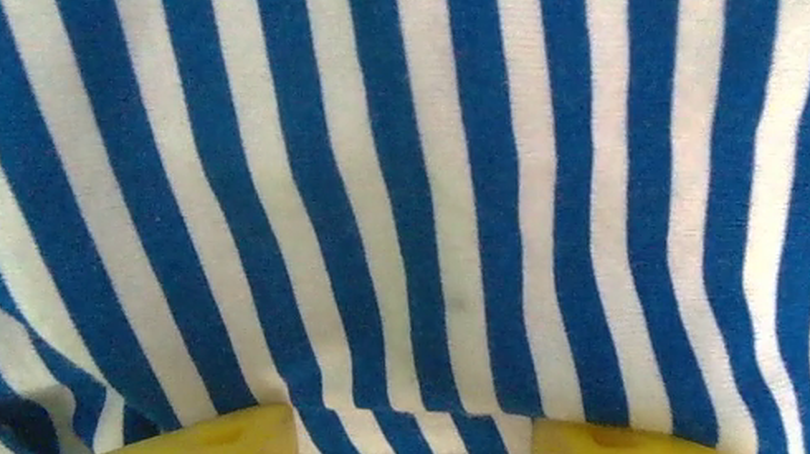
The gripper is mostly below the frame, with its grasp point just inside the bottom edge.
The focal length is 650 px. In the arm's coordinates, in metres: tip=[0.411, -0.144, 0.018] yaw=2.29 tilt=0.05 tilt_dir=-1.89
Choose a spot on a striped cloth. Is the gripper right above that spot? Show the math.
Striped cloth: at (428, 122)
Where the gripper would land: (415, 441)
Offset right in the image ≈ 0.002 m
Offset up in the image ≈ 0.050 m
Image right, in the arm's axes = (cos(yaw), sin(yaw)) = (cos(2.29), sin(2.29)) = (-0.659, 0.752)
Image up, in the arm's axes = (-sin(yaw), cos(yaw)) = (-0.752, -0.659)
Move = offset right · image right + offset up · image up = 0.002 · (-0.659, 0.752) + 0.050 · (-0.752, -0.659) = (-0.039, -0.031) m
New position = tip + move = (0.411, -0.144) + (-0.039, -0.031) = (0.372, -0.175) m
Distance to move = √((-0.039)² + (-0.031)²) = 0.050 m
Lined up (within 0.02 m)? 0.050 ≥ 0.02, so no
